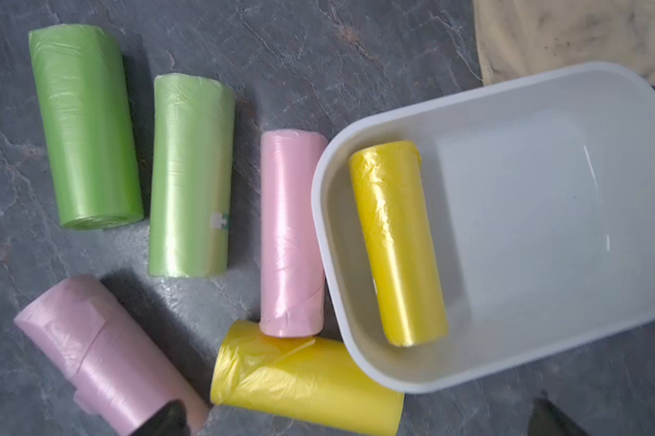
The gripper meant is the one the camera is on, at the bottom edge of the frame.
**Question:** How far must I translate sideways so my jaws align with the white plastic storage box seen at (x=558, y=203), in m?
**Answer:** right by 0.165 metres

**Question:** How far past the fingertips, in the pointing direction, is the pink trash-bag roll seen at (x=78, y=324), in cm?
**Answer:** 10.6 centimetres

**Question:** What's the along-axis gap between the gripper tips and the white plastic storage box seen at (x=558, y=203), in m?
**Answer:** 0.202 metres

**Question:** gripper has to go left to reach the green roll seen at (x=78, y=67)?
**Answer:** yes

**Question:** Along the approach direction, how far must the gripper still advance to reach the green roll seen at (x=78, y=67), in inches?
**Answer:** 7.2 inches

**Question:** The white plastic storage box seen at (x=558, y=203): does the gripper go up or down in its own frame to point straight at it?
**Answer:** down

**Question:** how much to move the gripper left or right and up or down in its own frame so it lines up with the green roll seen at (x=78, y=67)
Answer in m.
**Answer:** left by 0.183 metres, up by 0.072 metres

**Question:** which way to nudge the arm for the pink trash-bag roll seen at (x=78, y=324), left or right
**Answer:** left

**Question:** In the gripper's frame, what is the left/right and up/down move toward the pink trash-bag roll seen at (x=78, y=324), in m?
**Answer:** left by 0.175 metres, down by 0.062 metres

